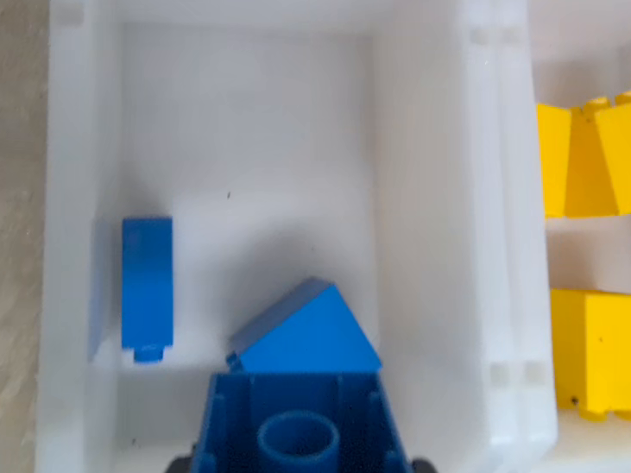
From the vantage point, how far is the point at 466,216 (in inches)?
6.46

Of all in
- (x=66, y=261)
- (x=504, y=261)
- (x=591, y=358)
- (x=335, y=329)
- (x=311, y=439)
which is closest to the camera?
(x=311, y=439)

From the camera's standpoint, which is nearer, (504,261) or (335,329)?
(504,261)

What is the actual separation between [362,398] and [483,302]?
0.071 metres

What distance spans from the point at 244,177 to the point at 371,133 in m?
0.054

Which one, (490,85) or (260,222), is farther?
(260,222)

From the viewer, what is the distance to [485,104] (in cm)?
16.1

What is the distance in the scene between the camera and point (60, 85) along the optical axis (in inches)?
5.42

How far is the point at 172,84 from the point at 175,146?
0.023 metres

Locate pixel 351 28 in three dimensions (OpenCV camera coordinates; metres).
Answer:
(0.014, -0.078, 0.223)

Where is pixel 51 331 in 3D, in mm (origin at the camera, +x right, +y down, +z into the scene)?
(-61, 20, 138)

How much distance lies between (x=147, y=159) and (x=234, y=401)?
13.6 centimetres

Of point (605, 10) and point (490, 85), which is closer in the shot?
point (490, 85)

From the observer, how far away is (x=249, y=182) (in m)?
0.223

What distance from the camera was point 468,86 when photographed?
0.161 metres

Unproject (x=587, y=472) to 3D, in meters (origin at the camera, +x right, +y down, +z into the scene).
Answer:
(0.091, 0.072, 0.205)

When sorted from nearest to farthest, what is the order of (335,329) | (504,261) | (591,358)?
(504,261)
(335,329)
(591,358)

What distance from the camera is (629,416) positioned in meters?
0.230

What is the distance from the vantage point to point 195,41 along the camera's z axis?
0.219 metres

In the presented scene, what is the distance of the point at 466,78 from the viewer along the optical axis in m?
0.161

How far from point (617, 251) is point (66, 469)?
0.754ft

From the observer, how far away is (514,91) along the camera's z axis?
163 millimetres
